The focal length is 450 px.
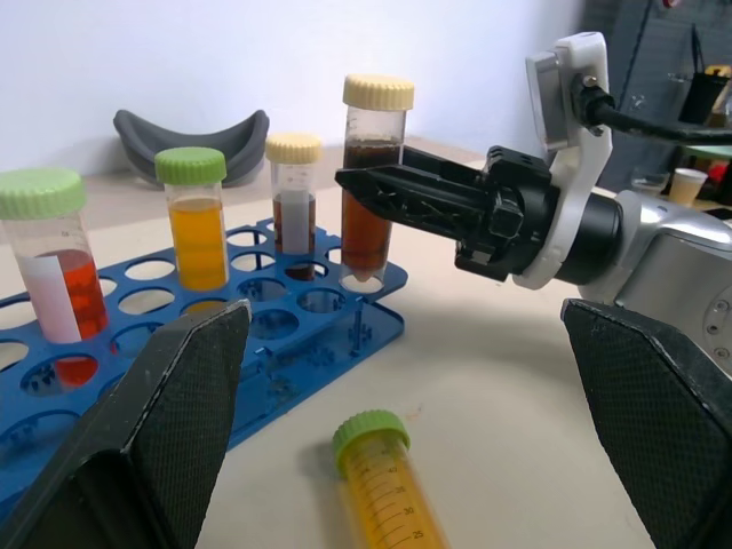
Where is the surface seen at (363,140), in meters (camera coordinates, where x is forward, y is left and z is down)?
(0.221, 0.002, -0.067)

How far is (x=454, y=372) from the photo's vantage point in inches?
10.43

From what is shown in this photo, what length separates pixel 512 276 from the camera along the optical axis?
0.247 meters

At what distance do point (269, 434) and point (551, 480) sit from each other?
0.132 m

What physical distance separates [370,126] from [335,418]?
5.76 inches

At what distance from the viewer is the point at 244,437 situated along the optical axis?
21.3cm

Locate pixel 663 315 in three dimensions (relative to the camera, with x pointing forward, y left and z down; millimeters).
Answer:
(214, -142, 19)

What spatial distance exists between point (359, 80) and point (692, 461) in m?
0.194

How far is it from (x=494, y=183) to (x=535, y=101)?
0.134 ft

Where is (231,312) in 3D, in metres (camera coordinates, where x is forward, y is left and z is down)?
(0.090, 0.027, 0.007)

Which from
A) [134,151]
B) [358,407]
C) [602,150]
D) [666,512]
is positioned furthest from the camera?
[134,151]

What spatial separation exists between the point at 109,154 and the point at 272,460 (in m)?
0.521

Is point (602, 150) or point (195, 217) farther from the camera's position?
point (195, 217)

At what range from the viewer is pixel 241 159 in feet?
1.827

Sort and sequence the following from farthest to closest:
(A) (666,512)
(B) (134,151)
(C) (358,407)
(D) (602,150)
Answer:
(B) (134,151) → (C) (358,407) → (D) (602,150) → (A) (666,512)

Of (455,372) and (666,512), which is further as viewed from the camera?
(455,372)

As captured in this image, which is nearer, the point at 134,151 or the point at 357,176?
the point at 357,176

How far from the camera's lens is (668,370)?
0.218ft

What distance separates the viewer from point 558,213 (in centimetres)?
21.2

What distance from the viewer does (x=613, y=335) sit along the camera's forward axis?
0.081 m

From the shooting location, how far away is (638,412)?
0.073 metres

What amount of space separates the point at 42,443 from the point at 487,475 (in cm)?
18.5

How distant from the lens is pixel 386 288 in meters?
0.266
